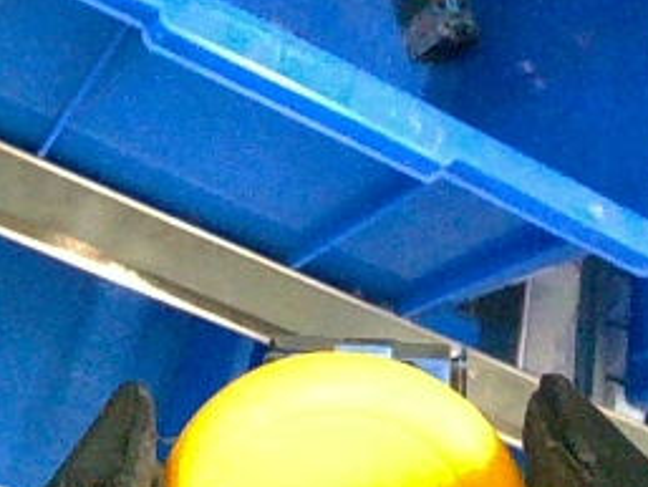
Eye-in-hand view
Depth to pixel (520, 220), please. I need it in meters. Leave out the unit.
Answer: 0.420
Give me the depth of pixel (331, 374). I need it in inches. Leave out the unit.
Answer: 3.8
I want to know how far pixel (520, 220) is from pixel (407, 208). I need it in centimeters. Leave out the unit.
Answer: 4.6
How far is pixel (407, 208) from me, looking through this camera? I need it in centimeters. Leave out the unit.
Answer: 42.6
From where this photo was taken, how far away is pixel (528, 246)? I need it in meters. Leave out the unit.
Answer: 0.428
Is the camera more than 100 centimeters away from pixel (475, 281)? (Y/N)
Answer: N
